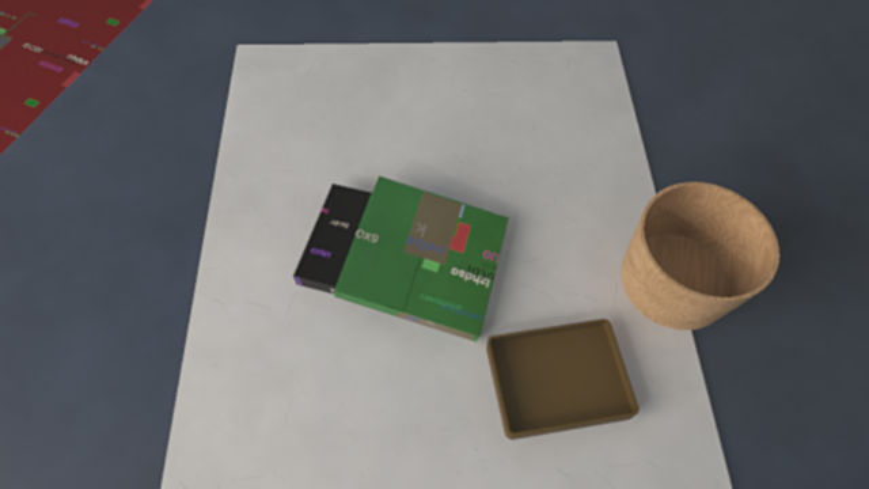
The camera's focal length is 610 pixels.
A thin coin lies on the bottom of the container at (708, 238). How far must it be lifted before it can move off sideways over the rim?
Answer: 4.9 cm.
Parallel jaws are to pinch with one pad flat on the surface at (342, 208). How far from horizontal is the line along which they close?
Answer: 90°.
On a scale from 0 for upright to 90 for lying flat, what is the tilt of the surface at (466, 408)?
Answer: 90°.
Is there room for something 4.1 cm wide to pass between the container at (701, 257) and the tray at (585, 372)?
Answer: Nope.
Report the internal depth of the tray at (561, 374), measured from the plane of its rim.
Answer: 0.8 cm.
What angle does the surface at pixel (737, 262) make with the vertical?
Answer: 5°.
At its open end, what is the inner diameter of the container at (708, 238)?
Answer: 7.2 cm.
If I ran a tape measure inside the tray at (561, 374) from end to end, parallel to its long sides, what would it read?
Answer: 7.1 cm.
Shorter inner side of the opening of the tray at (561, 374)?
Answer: 5.4 cm.
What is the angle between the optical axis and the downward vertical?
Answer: 29°.
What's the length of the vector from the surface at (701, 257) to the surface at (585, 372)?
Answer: 11.2 cm.
